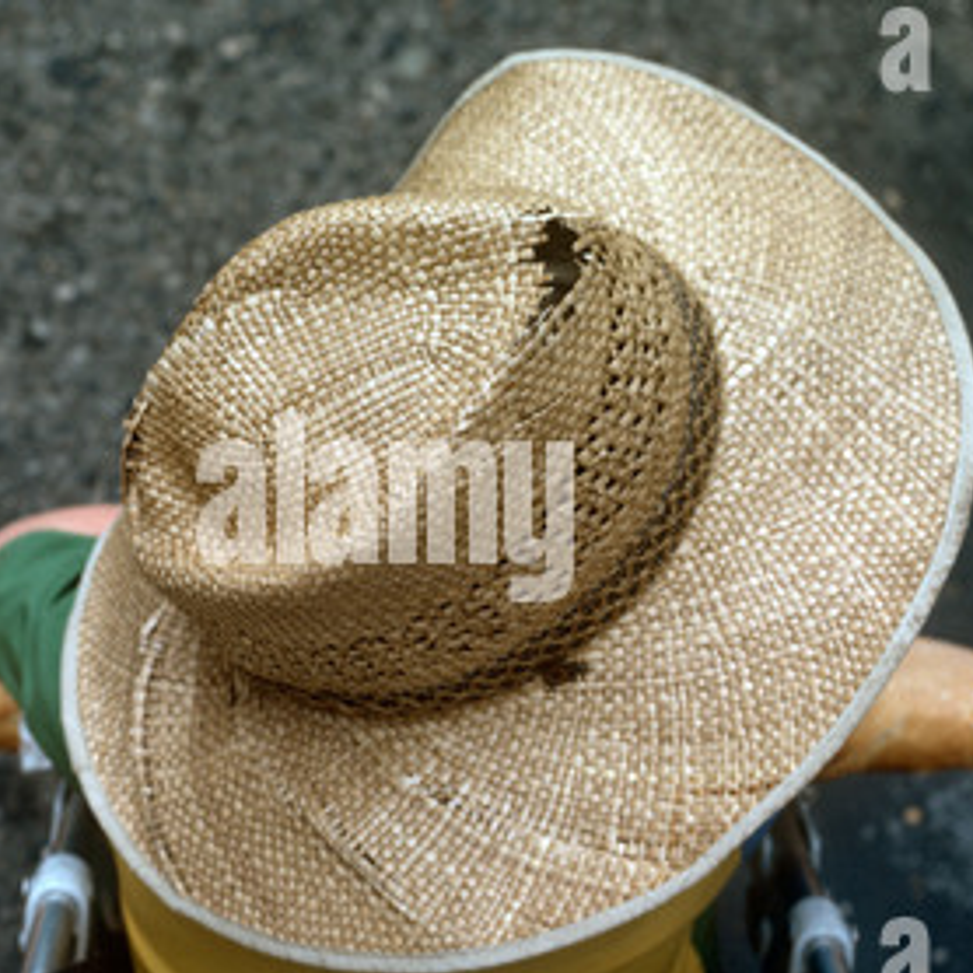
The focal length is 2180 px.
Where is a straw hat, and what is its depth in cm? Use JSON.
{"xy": [659, 488], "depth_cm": 76.3}
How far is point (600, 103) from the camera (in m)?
0.90
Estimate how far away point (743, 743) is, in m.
0.78
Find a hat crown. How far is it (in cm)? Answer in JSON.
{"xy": [418, 446], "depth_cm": 71.5}
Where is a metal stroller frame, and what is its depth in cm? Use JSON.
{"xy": [103, 957], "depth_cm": 94.0}
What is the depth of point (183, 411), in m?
0.74
